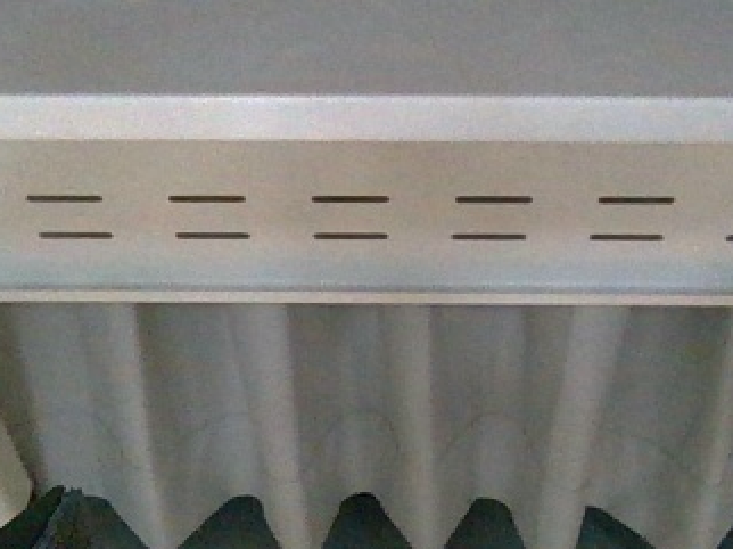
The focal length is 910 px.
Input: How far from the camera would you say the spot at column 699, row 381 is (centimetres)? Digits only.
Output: 71.9
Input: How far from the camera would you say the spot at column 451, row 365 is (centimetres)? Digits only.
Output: 69.4
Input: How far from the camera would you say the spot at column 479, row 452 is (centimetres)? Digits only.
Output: 74.7
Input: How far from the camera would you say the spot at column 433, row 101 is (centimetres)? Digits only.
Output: 35.6
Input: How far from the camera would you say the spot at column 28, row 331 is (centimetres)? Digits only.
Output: 69.6
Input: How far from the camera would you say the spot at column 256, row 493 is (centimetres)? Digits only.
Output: 78.4
